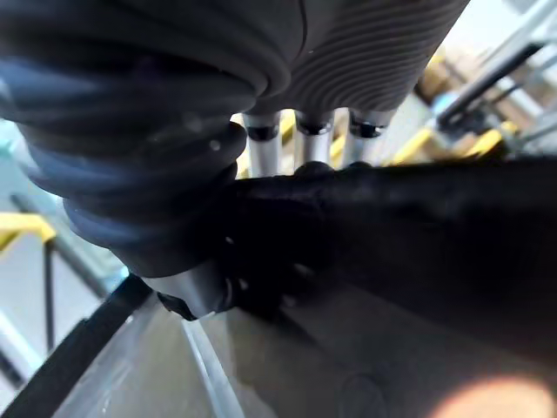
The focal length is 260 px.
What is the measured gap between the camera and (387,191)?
59 mm

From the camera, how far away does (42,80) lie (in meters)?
0.041

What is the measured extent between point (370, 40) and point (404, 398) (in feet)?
0.303

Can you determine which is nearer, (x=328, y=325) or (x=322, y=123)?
(x=328, y=325)

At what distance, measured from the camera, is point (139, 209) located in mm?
65

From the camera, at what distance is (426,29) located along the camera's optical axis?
0.221 feet

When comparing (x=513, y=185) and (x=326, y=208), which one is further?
(x=326, y=208)

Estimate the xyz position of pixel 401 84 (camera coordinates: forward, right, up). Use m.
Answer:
(0.089, 0.044, 0.046)

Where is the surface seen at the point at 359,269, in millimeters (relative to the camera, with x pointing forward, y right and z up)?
(71, 24, -14)

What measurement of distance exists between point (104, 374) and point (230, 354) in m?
0.057

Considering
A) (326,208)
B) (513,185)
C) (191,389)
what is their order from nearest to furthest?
(513,185) < (326,208) < (191,389)

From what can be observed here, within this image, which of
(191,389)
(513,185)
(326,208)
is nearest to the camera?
(513,185)

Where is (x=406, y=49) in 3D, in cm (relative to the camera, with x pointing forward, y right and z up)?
(7.3, 3.7, 4.7)

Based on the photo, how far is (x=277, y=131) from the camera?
124 mm

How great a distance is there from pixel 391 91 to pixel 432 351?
0.082 metres

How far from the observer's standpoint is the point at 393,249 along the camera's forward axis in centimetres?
6.4

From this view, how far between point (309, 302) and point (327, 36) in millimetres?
74

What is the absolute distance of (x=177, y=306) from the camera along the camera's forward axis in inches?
3.66

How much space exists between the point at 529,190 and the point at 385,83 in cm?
5.6

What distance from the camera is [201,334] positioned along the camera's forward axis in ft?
0.349

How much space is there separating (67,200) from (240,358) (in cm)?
7.6

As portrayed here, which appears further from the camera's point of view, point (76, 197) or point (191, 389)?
point (191, 389)

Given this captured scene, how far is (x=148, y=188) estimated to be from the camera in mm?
61
